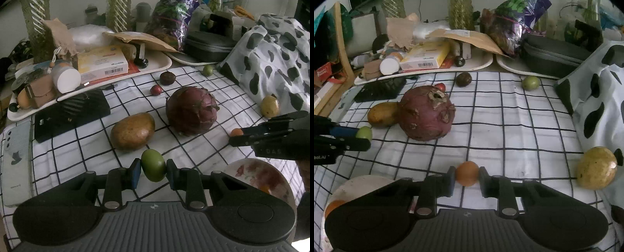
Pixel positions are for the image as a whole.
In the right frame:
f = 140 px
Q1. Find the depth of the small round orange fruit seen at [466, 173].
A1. 5.3 inches

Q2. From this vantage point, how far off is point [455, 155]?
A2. 7.4 inches

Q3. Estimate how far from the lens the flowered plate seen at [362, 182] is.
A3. 5.4 inches

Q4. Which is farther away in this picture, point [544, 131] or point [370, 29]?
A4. Point [370, 29]

